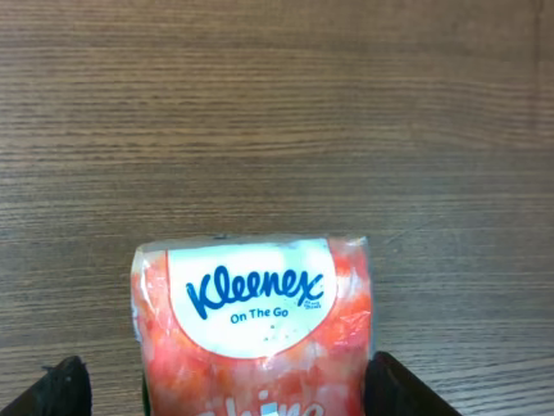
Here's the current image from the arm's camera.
The packet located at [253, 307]: lateral and vertical shift needed to align the TCP? No need to be exact. Answer: 4 millimetres to the right, 22 millimetres up
